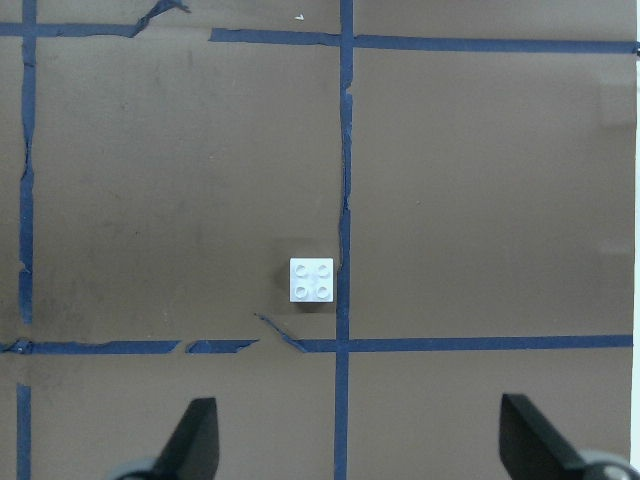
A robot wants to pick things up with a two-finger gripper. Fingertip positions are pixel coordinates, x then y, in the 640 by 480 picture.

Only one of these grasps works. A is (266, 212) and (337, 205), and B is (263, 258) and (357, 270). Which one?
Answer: B

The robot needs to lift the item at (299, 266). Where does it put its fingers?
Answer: [[276, 278], [343, 277]]

